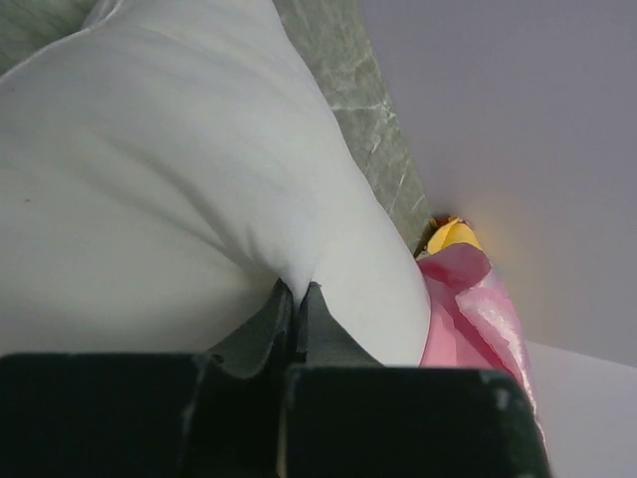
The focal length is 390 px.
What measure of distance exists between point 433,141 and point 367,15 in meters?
0.209

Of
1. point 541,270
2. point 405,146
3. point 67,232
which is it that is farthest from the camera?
point 541,270

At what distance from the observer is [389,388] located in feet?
0.106

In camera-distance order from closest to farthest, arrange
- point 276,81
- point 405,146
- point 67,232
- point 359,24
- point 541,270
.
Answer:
point 67,232 → point 276,81 → point 359,24 → point 405,146 → point 541,270

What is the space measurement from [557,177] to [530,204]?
71 mm

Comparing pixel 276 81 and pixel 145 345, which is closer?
pixel 145 345

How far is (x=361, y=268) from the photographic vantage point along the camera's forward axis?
0.182m

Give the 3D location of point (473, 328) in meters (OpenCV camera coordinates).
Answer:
(0.095, 0.053, 0.236)

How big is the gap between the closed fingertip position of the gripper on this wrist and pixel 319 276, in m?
0.015

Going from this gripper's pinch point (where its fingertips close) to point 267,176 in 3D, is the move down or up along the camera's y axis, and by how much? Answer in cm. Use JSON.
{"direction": "up", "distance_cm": 4.4}

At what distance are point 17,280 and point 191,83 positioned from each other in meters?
0.095

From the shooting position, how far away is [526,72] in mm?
451

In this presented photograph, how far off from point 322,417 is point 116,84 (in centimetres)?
15.7

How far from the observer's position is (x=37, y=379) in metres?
0.033

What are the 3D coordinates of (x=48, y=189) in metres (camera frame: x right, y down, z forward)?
(-0.095, -0.018, 0.136)

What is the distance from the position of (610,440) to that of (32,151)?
106.3cm

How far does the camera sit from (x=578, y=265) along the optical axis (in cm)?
67.1

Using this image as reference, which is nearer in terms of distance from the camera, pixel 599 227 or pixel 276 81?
pixel 276 81

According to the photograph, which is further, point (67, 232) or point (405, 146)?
point (405, 146)

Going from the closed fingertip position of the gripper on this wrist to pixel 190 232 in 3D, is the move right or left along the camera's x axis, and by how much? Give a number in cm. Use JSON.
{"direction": "left", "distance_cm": 4.2}

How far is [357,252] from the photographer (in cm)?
18.2

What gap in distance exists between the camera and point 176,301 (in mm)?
143

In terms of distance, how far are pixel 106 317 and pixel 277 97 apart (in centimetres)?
11.4

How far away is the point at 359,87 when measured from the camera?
0.496 metres

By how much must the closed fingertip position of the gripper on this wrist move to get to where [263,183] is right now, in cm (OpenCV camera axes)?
(-1.5, -4.1, 0.6)

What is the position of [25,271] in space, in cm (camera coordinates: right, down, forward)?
(-9.8, 1.0, 12.9)

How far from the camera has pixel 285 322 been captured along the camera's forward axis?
10.3 cm
